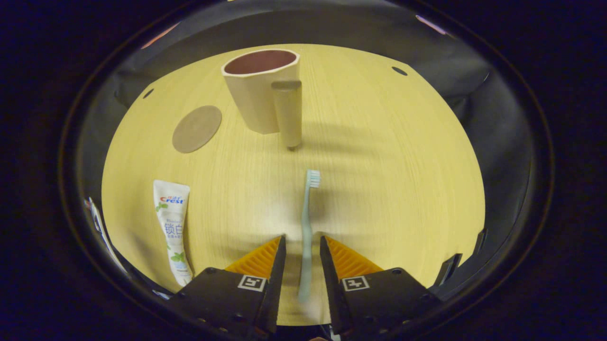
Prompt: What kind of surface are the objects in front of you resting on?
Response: They are on a light yellowish, wood-look tabletop.

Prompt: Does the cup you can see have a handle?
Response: Yes, it does.

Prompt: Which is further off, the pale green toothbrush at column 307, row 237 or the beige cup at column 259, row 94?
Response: The pale green toothbrush is further away.

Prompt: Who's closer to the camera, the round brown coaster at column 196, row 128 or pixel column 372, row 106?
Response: I'd say the round brown coaster at column 196, row 128.

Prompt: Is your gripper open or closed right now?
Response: My gripper is open, with a gap between its two fingers.

